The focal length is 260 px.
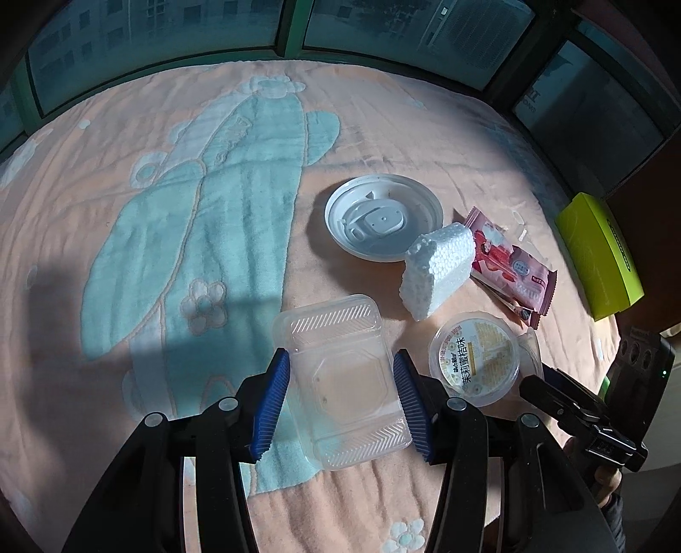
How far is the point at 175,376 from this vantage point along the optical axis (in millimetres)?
142

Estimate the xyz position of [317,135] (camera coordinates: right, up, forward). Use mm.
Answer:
(-25, 176, 261)

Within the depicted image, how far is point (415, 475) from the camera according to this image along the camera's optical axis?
0.494 feet

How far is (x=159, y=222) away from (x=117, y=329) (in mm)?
95

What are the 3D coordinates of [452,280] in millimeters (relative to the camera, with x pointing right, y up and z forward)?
(79, 7, 172)

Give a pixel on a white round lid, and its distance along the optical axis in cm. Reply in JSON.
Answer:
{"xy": [383, 221], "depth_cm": 20.7}

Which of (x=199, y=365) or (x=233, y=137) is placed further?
(x=233, y=137)

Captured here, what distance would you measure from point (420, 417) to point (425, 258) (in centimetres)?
10.1

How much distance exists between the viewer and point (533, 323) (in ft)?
0.716

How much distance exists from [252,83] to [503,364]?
458 mm

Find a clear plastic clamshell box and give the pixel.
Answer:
(341, 391)

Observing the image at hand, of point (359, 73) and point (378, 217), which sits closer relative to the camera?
point (378, 217)

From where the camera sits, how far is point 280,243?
197 millimetres

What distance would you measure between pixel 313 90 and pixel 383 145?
154mm

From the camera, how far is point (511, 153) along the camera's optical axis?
0.410 m

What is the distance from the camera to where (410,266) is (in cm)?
16.3

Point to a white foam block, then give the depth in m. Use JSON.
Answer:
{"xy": [439, 268], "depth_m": 0.154}

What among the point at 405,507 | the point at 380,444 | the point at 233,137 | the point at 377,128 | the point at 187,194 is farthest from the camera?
the point at 377,128

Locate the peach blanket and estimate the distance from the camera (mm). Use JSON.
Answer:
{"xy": [128, 383], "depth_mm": 128}

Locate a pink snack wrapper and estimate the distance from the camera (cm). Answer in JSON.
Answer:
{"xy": [511, 268], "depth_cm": 23.2}

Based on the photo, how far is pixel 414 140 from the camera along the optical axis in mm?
306

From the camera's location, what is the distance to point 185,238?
0.179m

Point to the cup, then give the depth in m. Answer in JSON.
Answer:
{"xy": [475, 357], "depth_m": 0.164}
